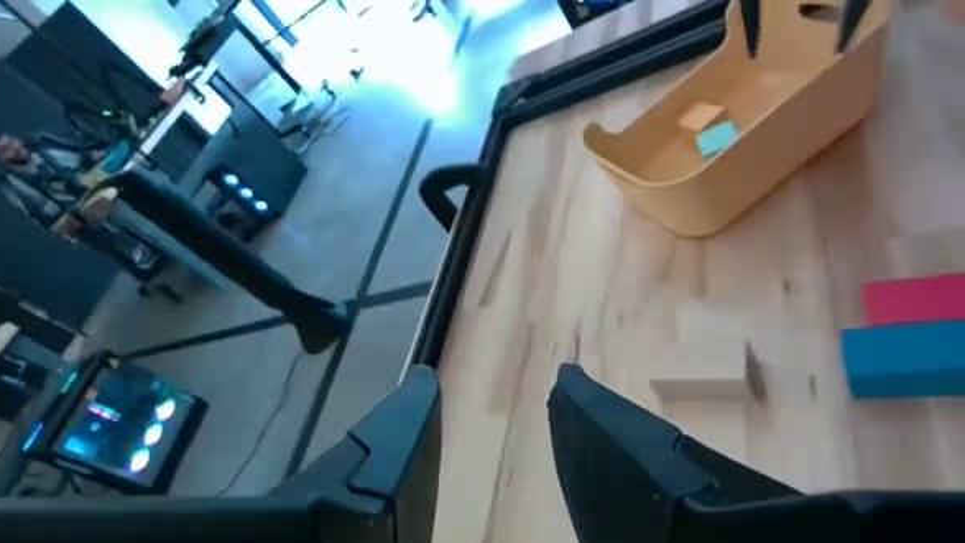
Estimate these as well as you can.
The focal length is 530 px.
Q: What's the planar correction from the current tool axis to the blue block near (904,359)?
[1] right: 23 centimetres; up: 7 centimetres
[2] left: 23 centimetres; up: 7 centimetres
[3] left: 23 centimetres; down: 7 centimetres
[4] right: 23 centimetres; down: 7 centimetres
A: 4
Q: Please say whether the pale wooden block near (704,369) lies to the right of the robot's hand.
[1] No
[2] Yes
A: 2
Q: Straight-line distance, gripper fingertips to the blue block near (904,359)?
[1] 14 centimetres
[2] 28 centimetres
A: 2
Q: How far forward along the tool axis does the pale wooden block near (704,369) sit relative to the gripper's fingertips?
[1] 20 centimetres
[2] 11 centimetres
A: 1
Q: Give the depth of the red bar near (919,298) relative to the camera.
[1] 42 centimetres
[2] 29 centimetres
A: 2
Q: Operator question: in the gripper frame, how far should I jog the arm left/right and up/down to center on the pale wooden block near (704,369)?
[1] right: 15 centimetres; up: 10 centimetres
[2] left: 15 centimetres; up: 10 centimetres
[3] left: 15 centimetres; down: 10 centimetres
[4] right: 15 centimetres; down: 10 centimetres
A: 4
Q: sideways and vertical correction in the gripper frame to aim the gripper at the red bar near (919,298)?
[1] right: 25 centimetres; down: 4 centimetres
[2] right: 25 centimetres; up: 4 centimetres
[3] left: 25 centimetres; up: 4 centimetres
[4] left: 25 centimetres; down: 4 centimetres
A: 1
